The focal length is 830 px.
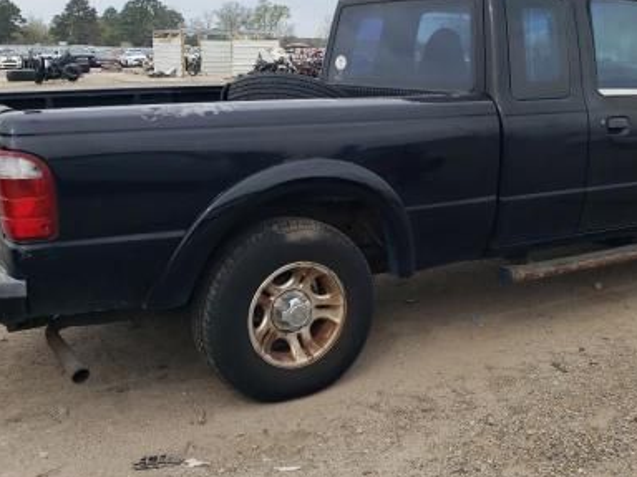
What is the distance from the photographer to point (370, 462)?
131 inches

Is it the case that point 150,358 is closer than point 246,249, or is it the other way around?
point 246,249

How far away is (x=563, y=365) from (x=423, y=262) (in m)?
0.90

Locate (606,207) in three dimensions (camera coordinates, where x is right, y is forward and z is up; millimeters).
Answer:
(1632, 4587, 173)

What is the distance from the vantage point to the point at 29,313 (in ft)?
11.0

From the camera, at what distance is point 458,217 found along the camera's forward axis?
4113 millimetres

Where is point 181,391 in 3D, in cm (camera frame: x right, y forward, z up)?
(-64, 405, -73)

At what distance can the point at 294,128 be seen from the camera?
11.9 ft

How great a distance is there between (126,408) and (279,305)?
87 centimetres

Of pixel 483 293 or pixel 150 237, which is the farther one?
pixel 483 293

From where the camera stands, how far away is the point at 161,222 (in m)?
3.44

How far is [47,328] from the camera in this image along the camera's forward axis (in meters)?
3.76

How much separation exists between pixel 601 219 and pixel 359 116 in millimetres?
1697

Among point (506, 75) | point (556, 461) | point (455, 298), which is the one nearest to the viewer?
point (556, 461)

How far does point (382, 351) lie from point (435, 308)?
2.54ft

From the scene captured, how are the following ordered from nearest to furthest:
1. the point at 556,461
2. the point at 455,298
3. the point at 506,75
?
the point at 556,461
the point at 506,75
the point at 455,298

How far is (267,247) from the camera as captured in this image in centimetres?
362

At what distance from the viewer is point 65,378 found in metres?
4.22

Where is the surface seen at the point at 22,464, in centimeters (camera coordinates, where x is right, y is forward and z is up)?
(-116, 344, -89)

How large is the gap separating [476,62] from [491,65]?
3.5 inches

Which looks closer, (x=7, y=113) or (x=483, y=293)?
(x=7, y=113)

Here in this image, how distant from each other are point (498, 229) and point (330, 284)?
1003mm

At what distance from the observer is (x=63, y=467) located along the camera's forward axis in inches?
134
